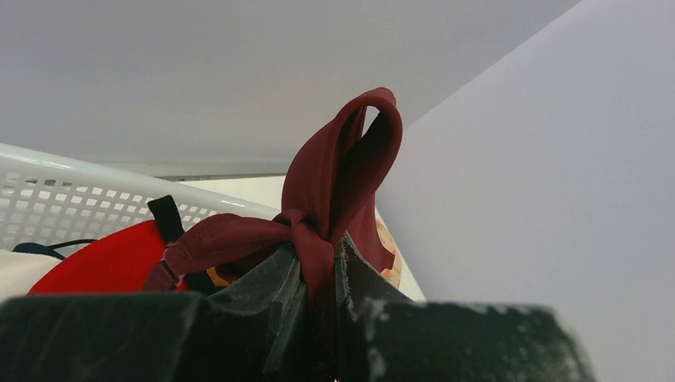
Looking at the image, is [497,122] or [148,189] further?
[497,122]

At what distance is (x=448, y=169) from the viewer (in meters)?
0.760

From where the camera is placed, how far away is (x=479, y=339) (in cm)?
3.1

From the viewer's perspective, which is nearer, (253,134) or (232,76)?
(232,76)

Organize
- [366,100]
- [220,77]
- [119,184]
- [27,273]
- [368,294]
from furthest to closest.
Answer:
1. [220,77]
2. [119,184]
3. [27,273]
4. [366,100]
5. [368,294]

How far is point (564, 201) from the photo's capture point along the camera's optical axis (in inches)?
25.32

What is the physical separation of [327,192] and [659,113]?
70.9 centimetres

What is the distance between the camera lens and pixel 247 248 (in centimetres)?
13.0

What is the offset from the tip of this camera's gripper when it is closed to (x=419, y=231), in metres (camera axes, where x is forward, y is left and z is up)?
(0.660, -0.201, -0.067)

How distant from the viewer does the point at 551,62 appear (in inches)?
25.03

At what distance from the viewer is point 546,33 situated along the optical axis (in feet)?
2.087

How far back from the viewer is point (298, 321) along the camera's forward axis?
75 millimetres

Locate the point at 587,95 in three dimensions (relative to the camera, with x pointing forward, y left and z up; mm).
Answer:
(609, -451, 179)

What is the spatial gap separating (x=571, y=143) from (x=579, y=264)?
0.226 metres

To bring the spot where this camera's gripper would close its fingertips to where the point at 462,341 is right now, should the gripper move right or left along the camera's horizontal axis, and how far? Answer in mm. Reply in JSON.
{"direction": "right", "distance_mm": 17}

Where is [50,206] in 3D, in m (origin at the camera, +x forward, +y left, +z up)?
(0.267, 0.224, -0.009)

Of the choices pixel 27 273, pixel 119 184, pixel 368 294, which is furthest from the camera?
pixel 119 184

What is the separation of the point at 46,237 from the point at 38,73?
0.434ft

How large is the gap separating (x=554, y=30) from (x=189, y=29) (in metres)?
0.653

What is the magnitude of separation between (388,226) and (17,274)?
714mm

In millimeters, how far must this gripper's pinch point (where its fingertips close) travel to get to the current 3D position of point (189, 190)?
226

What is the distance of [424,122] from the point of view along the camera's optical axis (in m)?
0.783

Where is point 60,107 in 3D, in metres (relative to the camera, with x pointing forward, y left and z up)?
(0.290, 0.234, 0.075)

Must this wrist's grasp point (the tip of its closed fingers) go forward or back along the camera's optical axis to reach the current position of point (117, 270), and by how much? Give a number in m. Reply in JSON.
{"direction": "forward", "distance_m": 0.110}

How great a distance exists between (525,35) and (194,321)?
74.1 cm

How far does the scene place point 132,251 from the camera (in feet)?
0.888

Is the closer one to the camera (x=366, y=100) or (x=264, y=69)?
(x=366, y=100)
